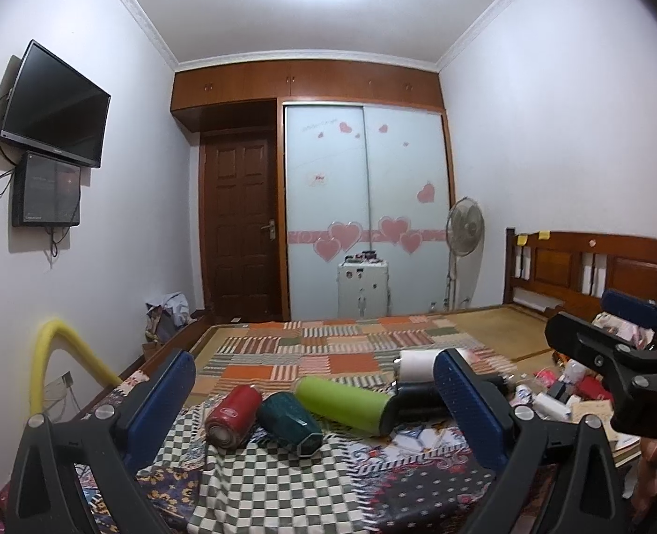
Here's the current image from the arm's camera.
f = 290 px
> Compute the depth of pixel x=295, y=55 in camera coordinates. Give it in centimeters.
Estimated at 204.5 cm.
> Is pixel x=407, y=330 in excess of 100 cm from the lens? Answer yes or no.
yes
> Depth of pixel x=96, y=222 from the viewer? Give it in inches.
45.7 in.
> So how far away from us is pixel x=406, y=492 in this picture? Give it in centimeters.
I'd estimate 24.2 cm.
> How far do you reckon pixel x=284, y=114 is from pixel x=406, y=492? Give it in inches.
I get 98.8 in.
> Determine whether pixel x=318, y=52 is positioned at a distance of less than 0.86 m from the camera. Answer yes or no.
no
